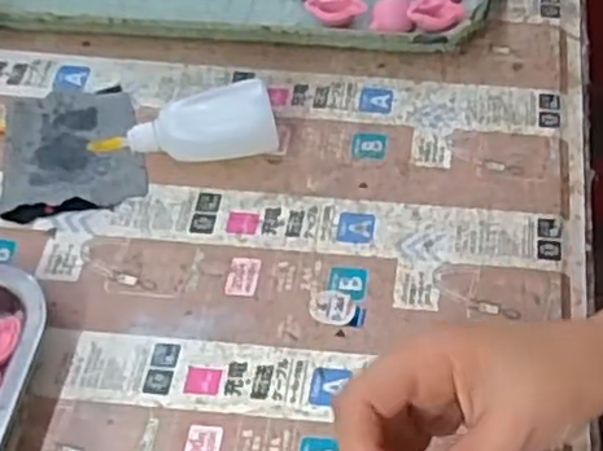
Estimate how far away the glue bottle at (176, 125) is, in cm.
45.5
